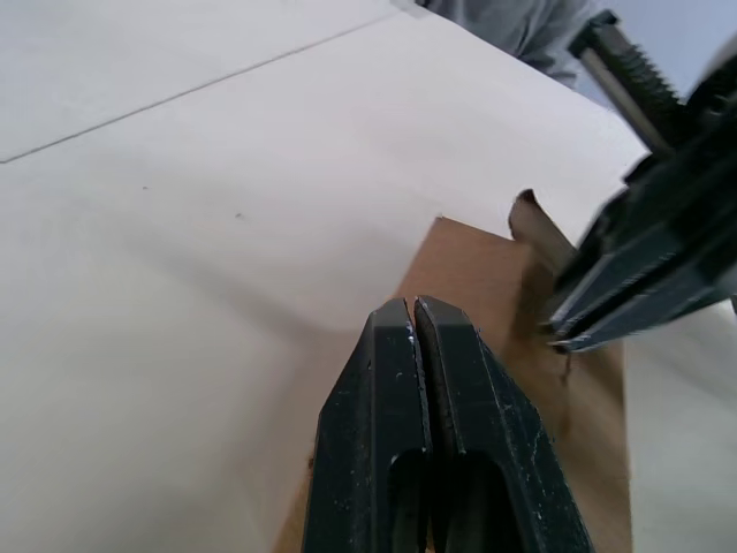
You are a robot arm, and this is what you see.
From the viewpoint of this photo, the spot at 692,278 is 4 in away.
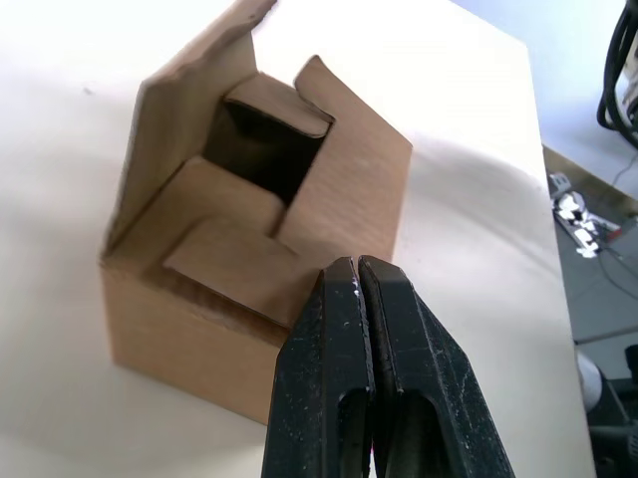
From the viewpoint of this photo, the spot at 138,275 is 3 in away.
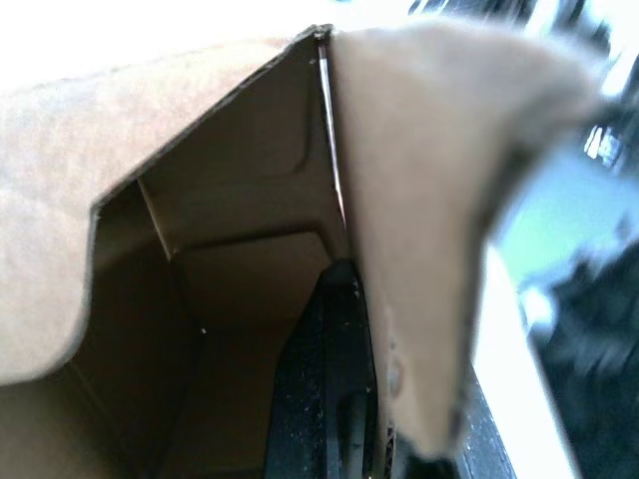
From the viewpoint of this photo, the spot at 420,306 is 3 in away.
